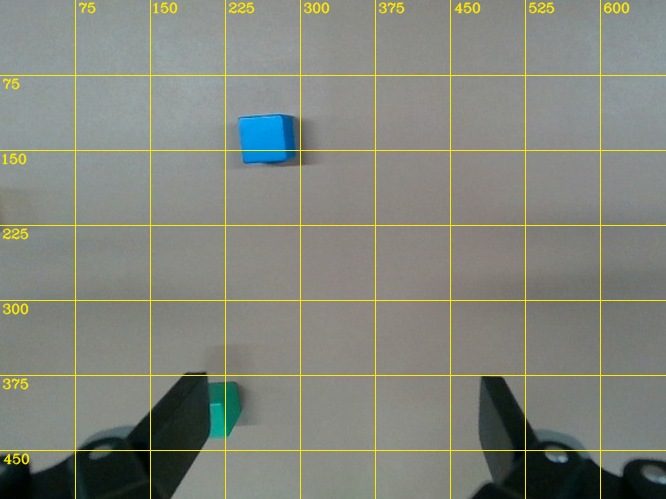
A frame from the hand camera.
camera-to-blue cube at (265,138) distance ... 49.0 centimetres
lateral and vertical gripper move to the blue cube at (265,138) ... 10.6 centimetres left / 10.7 centimetres up
